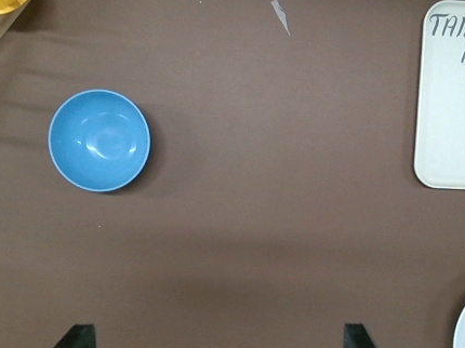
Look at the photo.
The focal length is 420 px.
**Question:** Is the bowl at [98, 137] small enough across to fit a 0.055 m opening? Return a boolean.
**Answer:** false

